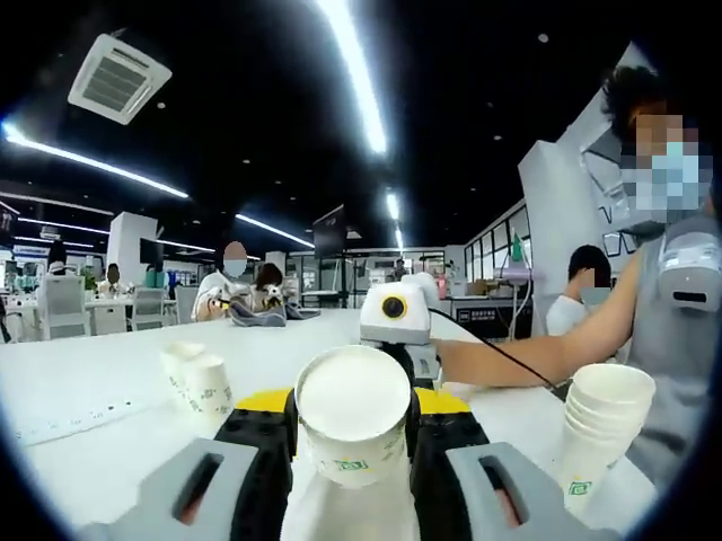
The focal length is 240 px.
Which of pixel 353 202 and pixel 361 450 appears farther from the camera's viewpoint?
pixel 353 202

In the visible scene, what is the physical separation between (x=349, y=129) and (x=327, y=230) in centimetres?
138.2

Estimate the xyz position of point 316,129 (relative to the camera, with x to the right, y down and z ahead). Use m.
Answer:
(-0.485, -1.760, 2.292)

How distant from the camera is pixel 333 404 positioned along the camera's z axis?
0.09 metres

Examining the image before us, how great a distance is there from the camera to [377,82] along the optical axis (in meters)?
1.59

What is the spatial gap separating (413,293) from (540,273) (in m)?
2.97

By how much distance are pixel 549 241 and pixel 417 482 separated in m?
2.95

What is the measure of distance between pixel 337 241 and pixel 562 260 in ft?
7.46

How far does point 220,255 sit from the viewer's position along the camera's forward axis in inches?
49.25

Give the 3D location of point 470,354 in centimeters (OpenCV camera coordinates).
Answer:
(15.7, 10.0, 29.9)

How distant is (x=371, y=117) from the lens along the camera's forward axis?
198.0cm

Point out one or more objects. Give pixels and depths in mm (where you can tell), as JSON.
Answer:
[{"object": "paper cup", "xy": [353, 411], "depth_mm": 90}, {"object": "white tabletop", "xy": [102, 389]}]

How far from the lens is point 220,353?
0.50 meters

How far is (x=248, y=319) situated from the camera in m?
0.94

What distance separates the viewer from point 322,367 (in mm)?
113

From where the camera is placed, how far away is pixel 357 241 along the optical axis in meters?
5.45

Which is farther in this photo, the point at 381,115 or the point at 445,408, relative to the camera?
the point at 381,115

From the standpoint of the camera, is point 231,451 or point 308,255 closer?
point 231,451
